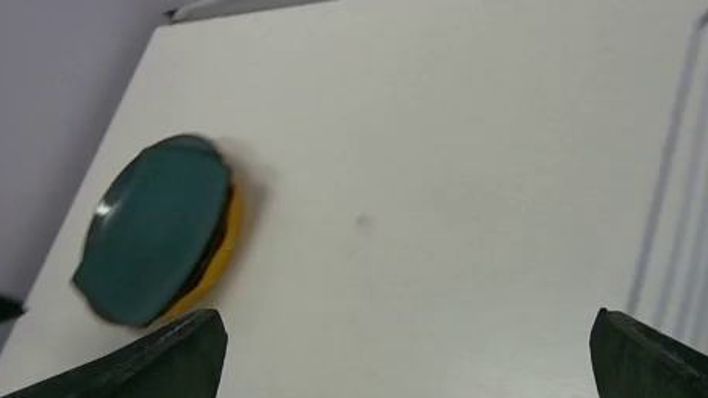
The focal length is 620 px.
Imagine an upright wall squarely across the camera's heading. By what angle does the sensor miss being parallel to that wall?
About 45 degrees
